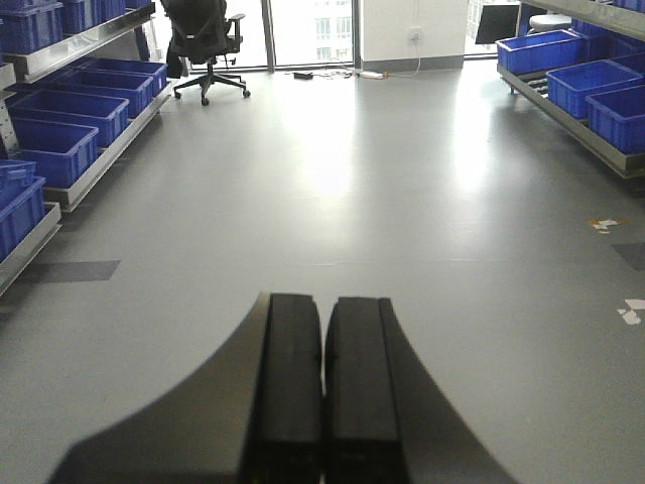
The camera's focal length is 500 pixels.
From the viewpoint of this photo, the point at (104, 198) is 246cm away.
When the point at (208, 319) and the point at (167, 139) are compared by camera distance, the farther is the point at (167, 139).
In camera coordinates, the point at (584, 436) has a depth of 118cm.
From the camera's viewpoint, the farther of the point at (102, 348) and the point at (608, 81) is the point at (608, 81).
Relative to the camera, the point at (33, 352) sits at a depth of 153cm.
